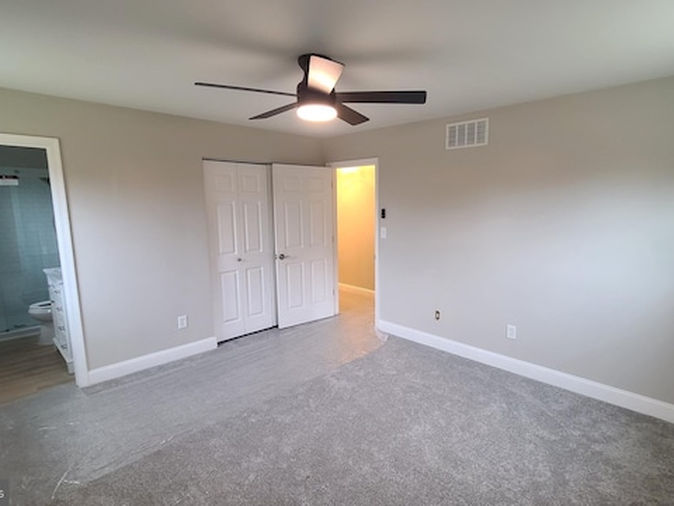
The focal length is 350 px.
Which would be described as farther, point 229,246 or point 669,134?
point 229,246

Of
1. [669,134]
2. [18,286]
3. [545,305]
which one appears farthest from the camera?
[18,286]

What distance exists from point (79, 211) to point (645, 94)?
4.46 meters

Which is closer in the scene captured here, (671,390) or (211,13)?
(211,13)

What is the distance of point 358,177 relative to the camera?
5.97 m

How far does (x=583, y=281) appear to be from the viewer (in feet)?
8.67

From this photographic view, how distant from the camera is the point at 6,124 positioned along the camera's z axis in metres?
2.91

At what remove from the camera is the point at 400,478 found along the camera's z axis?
6.53 ft

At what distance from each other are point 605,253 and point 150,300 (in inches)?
159

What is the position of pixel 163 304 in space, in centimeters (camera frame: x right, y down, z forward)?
(-169, 51, 370)

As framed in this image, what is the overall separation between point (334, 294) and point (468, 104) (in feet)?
10.0

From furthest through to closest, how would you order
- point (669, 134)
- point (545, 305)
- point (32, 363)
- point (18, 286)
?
point (18, 286), point (32, 363), point (545, 305), point (669, 134)

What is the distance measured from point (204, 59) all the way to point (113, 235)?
6.38 ft

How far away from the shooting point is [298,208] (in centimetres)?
461

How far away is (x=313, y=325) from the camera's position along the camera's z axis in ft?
15.4

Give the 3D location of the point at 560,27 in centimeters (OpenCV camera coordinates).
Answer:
(109, -110, 159)

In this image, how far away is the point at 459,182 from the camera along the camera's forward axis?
3.38 m

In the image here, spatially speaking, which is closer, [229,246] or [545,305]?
[545,305]

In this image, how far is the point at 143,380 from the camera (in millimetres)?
3389

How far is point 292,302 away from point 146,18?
11.2ft

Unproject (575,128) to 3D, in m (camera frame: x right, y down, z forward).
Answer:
(1.88, -0.98, 2.57)

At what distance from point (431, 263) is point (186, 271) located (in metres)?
2.58

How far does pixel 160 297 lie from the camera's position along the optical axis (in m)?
3.68
